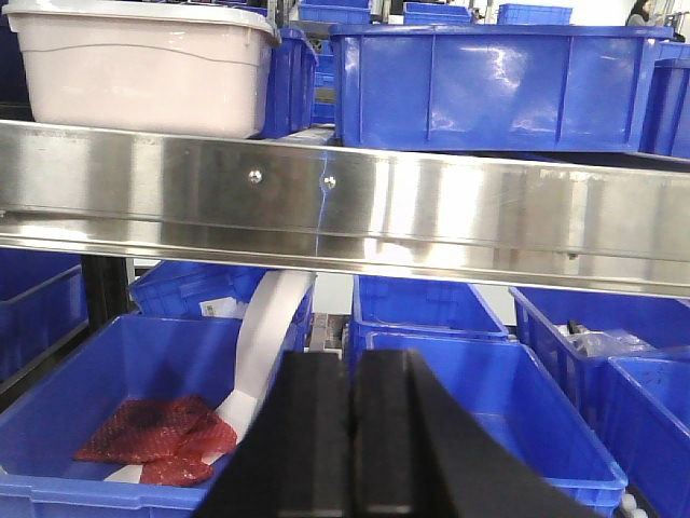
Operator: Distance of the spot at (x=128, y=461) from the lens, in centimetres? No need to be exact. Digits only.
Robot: 77
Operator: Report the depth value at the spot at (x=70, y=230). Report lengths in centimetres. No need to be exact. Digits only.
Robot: 45
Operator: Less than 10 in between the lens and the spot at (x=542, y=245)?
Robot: no
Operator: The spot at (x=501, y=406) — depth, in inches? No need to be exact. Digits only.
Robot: 38
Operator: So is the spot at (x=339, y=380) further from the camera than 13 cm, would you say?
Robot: no
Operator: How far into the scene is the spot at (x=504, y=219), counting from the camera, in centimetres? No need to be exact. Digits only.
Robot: 43
